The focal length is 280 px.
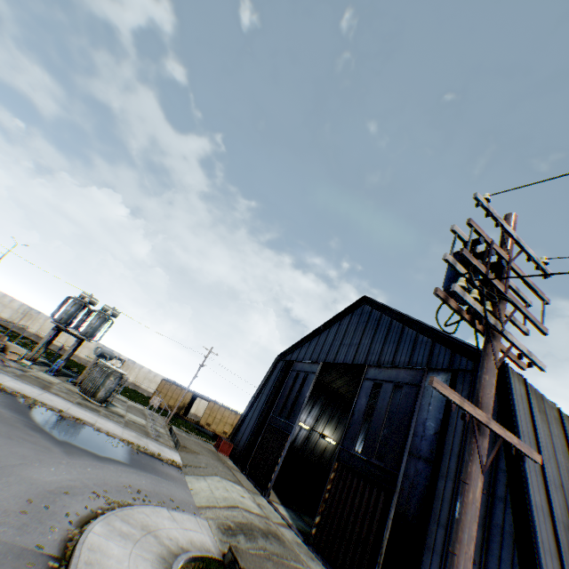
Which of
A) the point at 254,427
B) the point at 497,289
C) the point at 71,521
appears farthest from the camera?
the point at 254,427

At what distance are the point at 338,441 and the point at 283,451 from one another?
16.1 metres

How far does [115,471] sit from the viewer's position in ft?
44.7

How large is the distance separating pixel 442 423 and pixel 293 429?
39.9ft

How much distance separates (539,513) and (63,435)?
67.1 ft

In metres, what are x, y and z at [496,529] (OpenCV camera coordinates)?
(7.35, 8.49, 9.86)

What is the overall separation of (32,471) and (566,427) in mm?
22550

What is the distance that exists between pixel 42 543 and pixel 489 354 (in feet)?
37.1

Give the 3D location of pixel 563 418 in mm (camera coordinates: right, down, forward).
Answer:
(13325, 6397, 13602)

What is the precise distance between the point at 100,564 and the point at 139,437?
1465cm

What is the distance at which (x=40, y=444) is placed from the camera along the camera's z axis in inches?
488

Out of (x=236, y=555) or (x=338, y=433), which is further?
(x=338, y=433)

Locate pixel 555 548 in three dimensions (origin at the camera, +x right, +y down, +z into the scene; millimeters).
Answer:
(8802, 8571, 9250)

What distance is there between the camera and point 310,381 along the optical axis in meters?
24.2

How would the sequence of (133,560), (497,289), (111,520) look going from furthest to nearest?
(111,520) → (133,560) → (497,289)

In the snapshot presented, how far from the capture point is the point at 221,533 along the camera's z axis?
1235 centimetres

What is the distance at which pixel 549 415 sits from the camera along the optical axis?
12906mm

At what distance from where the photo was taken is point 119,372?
2417 centimetres

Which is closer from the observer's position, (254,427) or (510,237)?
(510,237)

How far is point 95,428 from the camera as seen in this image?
59.2ft

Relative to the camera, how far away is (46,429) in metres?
14.1

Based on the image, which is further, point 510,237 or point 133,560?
point 133,560

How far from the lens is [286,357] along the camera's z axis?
102 ft
